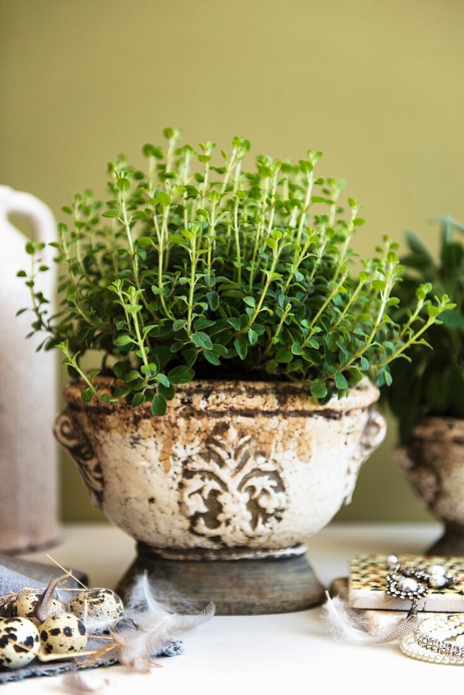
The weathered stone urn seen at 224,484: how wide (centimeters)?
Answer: About 16.6 cm
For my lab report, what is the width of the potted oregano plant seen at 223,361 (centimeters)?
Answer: About 28.9 cm
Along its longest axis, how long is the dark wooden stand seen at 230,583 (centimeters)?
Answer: About 12.6 cm
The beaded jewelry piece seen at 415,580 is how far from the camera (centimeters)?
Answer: About 69.7 cm
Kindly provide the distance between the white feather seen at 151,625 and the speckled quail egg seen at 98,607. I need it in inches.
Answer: About 1.3 in
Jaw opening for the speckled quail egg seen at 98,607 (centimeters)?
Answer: About 2.3 cm
